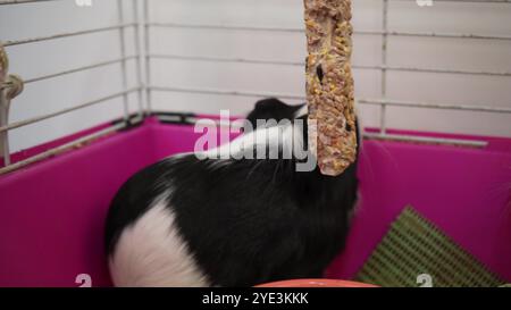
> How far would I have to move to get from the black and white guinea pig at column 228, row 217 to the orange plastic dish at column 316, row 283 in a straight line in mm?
125
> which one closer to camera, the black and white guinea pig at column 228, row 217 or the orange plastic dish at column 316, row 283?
orange plastic dish
